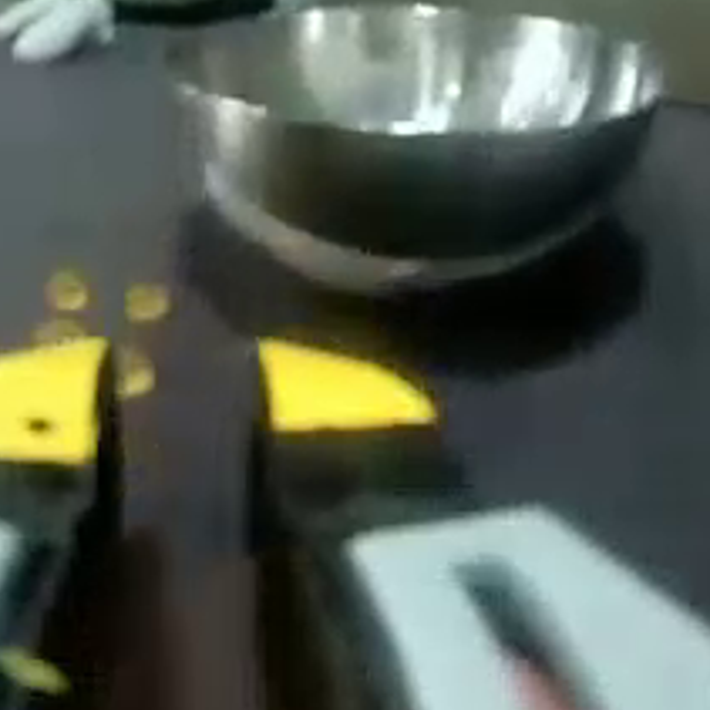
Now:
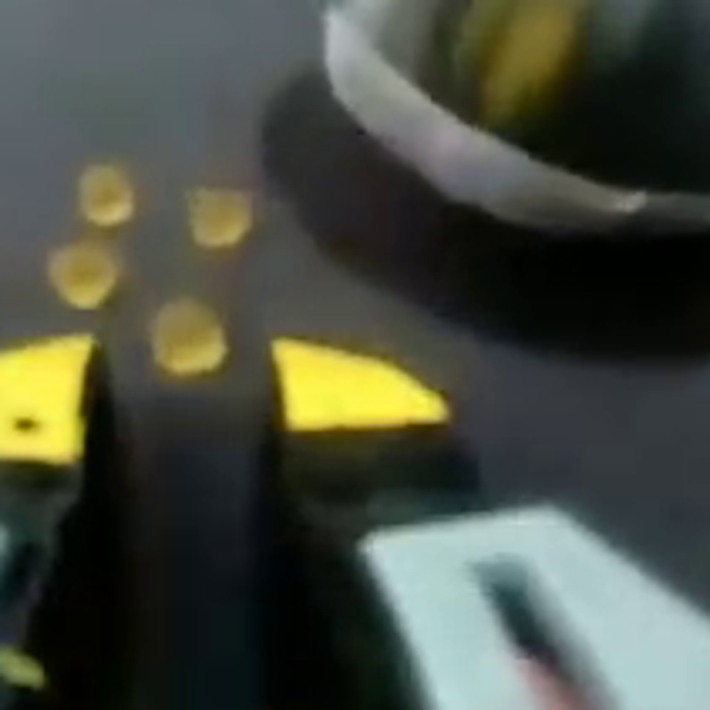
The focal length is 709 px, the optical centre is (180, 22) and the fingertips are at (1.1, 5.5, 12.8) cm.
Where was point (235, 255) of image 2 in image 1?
[159, 326]
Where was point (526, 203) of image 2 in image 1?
[366, 278]
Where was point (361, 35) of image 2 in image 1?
[231, 175]
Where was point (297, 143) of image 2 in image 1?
[203, 245]
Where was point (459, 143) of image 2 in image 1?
[311, 247]
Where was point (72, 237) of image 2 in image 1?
[46, 317]
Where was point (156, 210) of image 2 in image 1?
[102, 299]
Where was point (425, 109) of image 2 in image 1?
[282, 228]
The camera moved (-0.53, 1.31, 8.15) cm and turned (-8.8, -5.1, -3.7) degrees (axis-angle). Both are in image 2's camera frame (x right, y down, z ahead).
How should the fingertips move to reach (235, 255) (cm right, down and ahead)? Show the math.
Same point in image 1: (159, 326)
Lens distortion: too large to triangulate
Depth by eye: about 16.6 cm
Right of the camera: about 1.3 cm
Down from the camera: about 5.7 cm
From the fingertips = (right, down, depth) - fingertips = (1.3, 5.7, 16.6) - (1.1, 5.5, 12.8) = (0.2, 0.2, 3.8) cm
Between the fingers? no
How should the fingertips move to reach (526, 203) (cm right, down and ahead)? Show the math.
Same point in image 1: (366, 278)
Lens distortion: too large to triangulate
Depth by eye: about 13.4 cm
Right of the camera: about 7.3 cm
Down from the camera: about 3.8 cm
From the fingertips = (right, down, depth) - fingertips = (7.3, 3.8, 13.4) - (1.1, 5.5, 12.8) = (6.2, -1.7, 0.6) cm
Between the fingers? no
